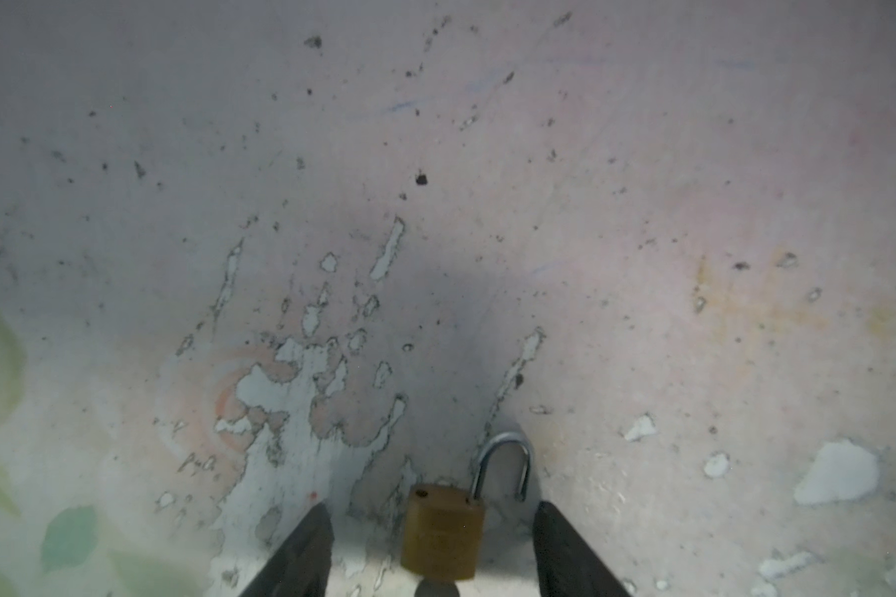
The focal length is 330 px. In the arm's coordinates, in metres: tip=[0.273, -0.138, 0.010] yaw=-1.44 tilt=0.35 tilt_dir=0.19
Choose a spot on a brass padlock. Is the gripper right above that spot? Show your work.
Brass padlock: pixel (446, 511)
Going straight down, the gripper lands at: (425, 520)
Error right in the picture ≈ 0.006 m
Error up in the picture ≈ 0.007 m
Picture right, in the arm's axes = (cos(yaw), sin(yaw)) = (cos(-1.44), sin(-1.44)) = (0.130, -0.991)
Picture up, in the arm's axes = (-sin(yaw), cos(yaw)) = (0.991, 0.130)
Move = error right × picture right + error up × picture up = 0.006 × (0.130, -0.991) + 0.007 × (0.991, 0.130) = (0.008, -0.005) m
Target = tip + move = (0.273, -0.138) + (0.008, -0.005) = (0.281, -0.143) m
Distance to move = √(0.008² + (-0.005)²) = 0.009 m
Lined up (within 0.02 m)? 0.009 < 0.02, so yes
